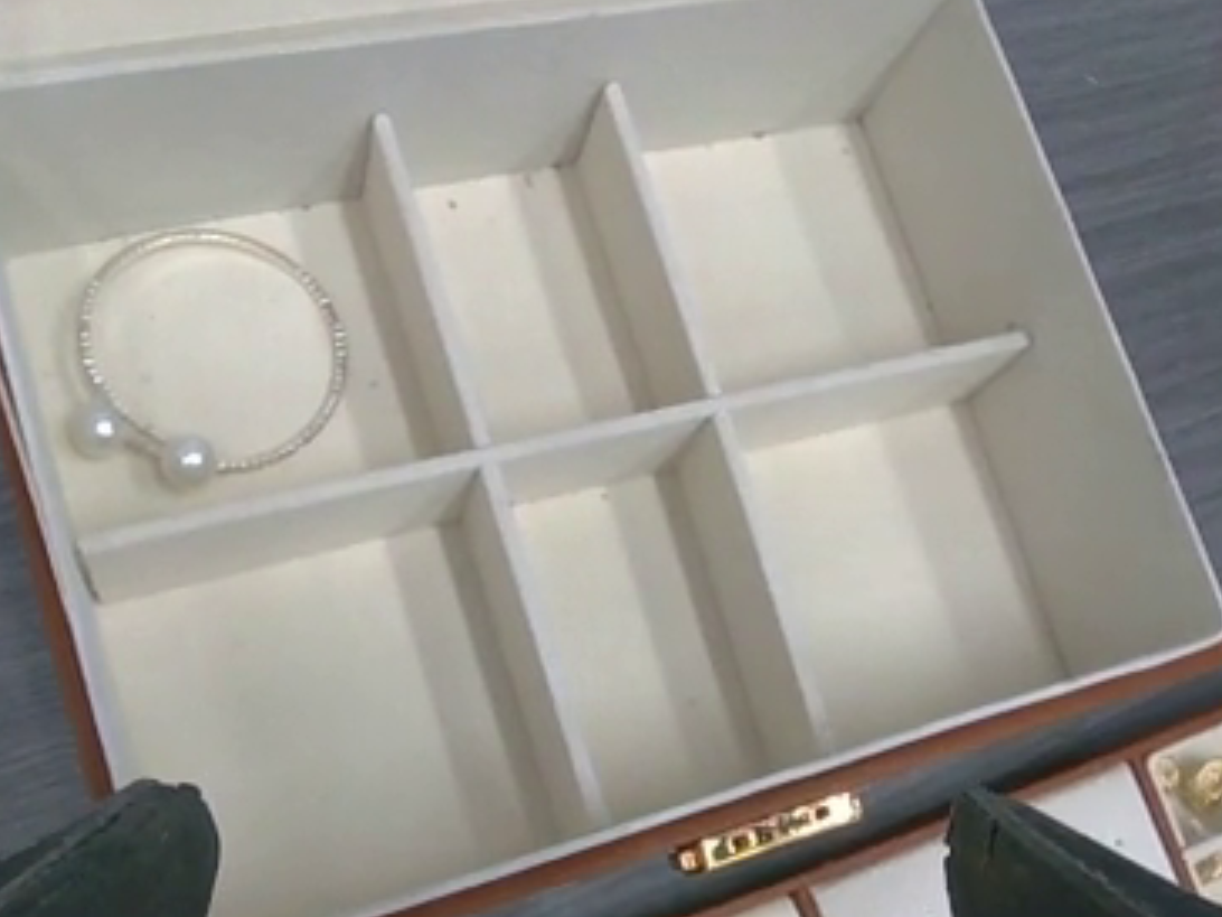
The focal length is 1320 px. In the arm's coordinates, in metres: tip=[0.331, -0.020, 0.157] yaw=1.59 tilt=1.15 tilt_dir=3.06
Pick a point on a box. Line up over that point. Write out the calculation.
Box: pixel (730, 485)
Going straight down, the gripper lands at: (471, 882)
Error right in the picture ~ 0.057 m
Error up in the picture ~ 0.087 m
Picture right, in the arm's axes = (cos(yaw), sin(yaw)) = (cos(1.59), sin(1.59)) = (-0.019, 1.000)
Picture up, in the arm's axes = (-sin(yaw), cos(yaw)) = (-1.000, -0.019)
Move = error right * picture right + error up * picture up = 0.057 * (-0.019, 1.000) + 0.087 * (-1.000, -0.019) = (-0.088, 0.055) m
Target = tip + move = (0.331, -0.020) + (-0.088, 0.055) = (0.243, 0.035) m
Length of the move = sqrt((-0.088)**2 + 0.055**2) = 0.104 m
Lined up already (within 0.02 m)? 0.104 >= 0.02, so no
